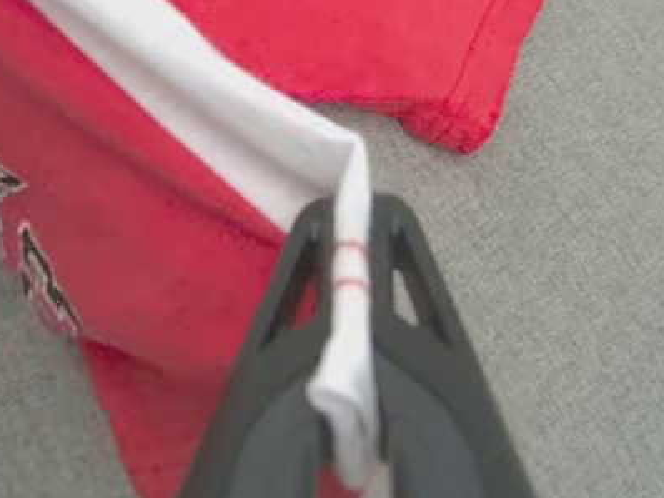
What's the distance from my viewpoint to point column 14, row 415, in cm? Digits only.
21.4
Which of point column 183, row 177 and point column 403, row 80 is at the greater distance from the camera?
point column 403, row 80
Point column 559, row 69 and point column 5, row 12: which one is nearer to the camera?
point column 5, row 12
